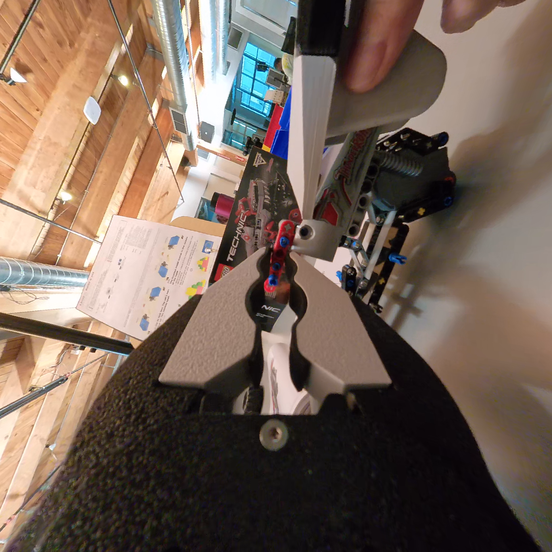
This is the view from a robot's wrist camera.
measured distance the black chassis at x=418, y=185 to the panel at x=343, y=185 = 47 mm
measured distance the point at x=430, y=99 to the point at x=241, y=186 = 352 mm
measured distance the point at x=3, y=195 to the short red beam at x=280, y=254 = 4027 mm
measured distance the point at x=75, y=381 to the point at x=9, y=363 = 1744 mm
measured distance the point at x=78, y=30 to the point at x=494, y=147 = 4793 mm
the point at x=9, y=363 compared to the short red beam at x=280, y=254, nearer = the short red beam at x=280, y=254
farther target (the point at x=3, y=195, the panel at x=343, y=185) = the point at x=3, y=195
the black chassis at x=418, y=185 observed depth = 133 mm
